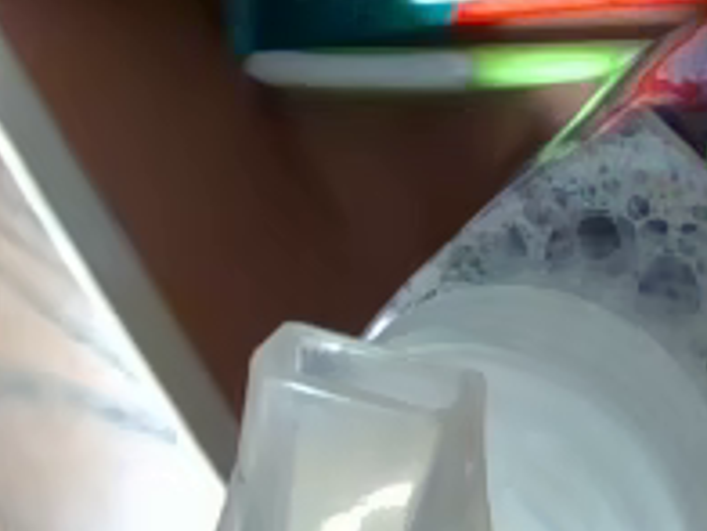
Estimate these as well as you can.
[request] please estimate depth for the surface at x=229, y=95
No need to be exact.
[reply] Close to 249 millimeters.
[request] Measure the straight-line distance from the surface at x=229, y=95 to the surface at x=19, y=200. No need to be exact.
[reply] Close to 78 millimeters.
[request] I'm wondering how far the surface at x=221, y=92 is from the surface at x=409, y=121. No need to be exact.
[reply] Best guess: 41 millimeters.
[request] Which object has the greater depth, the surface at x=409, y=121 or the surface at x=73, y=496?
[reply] That's the surface at x=73, y=496.
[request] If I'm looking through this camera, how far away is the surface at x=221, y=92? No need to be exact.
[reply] The camera is 248 millimeters from the surface at x=221, y=92.
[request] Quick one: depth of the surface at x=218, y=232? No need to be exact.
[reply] Looks like 222 millimeters.
